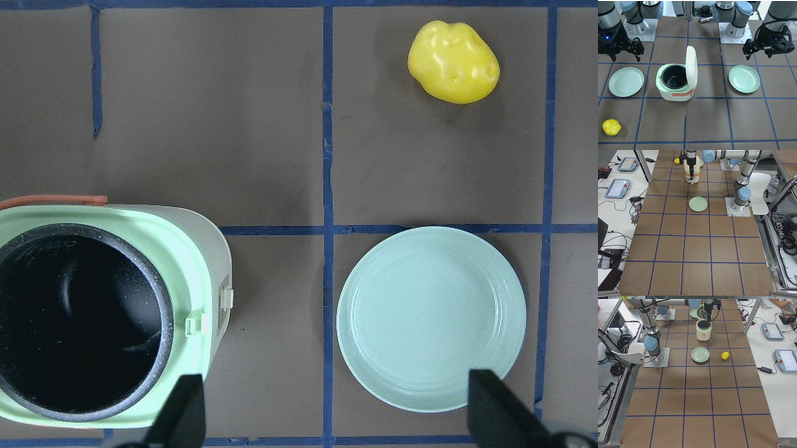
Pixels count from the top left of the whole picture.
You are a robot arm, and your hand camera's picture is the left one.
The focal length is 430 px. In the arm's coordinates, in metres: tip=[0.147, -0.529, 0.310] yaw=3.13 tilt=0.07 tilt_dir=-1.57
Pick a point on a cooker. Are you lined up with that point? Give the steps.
Cooker: at (201, 252)
Going straight down, the gripper lands at: (313, 271)
Error right in the image ≈ -0.085 m
Error up in the image ≈ 0.037 m
Image right, in the arm's axes = (cos(yaw), sin(yaw)) = (cos(3.13), sin(3.13)) = (-1.000, 0.012)
Image up, in the arm's axes = (-sin(yaw), cos(yaw)) = (-0.012, -1.000)
Move = error right * image right + error up * image up = -0.085 * (-1.000, 0.012) + 0.037 * (-0.012, -1.000) = (0.085, -0.038) m
Goal = tip + move = (0.147, -0.529) + (0.085, -0.038) = (0.232, -0.567) m
Distance to move = sqrt(0.085^2 + (-0.038)^2) = 0.093 m
Lined up (within 0.02 m)? 0.093 >= 0.02, so no
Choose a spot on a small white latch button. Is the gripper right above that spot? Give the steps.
Small white latch button: at (225, 299)
Going straight down, the gripper lands at: (313, 271)
Error right in the image ≈ -0.079 m
Error up in the image ≈ -0.010 m
Image right, in the arm's axes = (cos(yaw), sin(yaw)) = (cos(3.13), sin(3.13)) = (-1.000, 0.012)
Image up, in the arm's axes = (-sin(yaw), cos(yaw)) = (-0.012, -1.000)
Move = error right * image right + error up * image up = -0.079 * (-1.000, 0.012) + (-0.010) * (-0.012, -1.000) = (0.079, 0.009) m
Goal = tip + move = (0.147, -0.529) + (0.079, 0.009) = (0.226, -0.520) m
Distance to move = sqrt(0.079^2 + 0.009^2) = 0.080 m
Lined up (within 0.02 m)? 0.080 >= 0.02, so no
